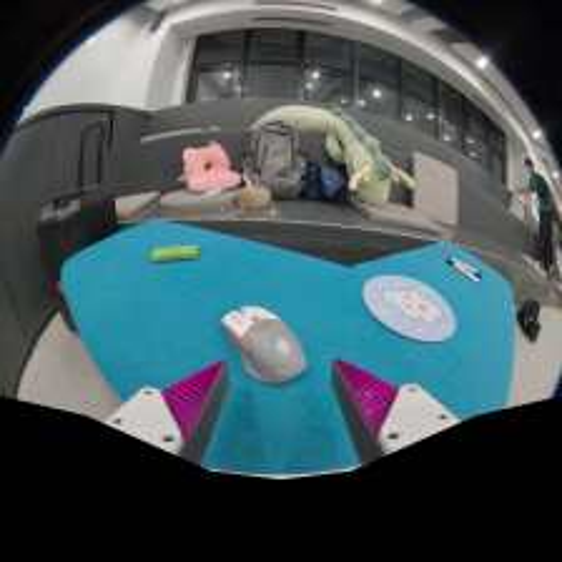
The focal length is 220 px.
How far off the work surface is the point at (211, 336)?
0 mm

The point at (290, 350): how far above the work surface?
30 mm

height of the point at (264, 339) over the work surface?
35 mm

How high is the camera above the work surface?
211 mm

